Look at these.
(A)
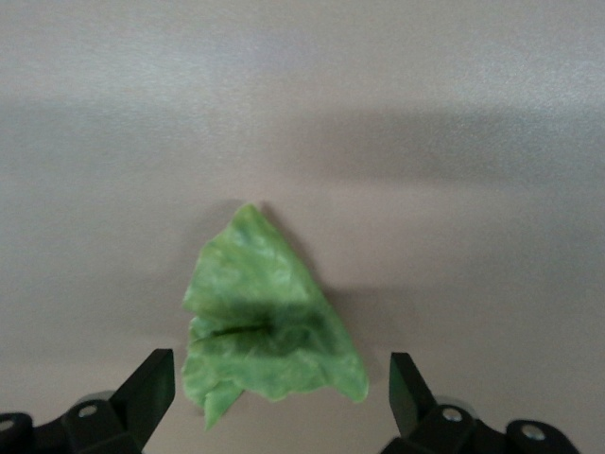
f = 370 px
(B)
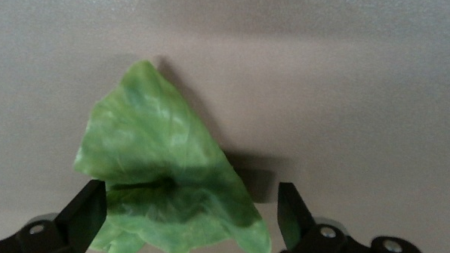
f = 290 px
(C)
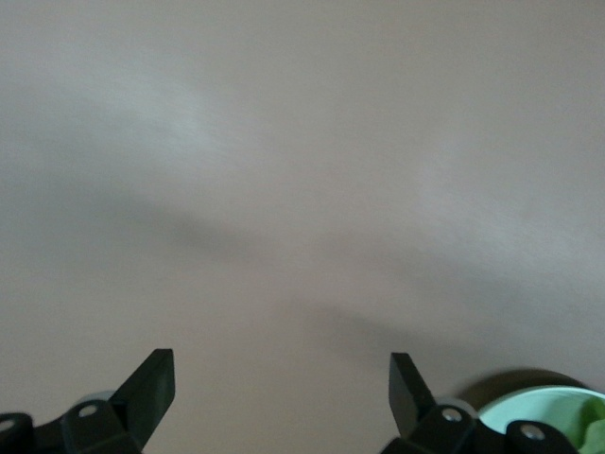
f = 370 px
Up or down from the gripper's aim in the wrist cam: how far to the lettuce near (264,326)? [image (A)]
Up: 13 mm
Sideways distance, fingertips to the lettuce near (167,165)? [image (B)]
Left: 9 mm
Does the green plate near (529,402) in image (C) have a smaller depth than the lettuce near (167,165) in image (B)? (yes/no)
No
